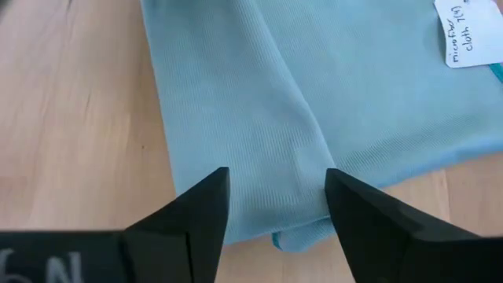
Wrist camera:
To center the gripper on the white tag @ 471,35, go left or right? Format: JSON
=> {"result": "right"}
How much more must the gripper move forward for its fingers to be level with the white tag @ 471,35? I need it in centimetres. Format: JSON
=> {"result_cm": 8.2}
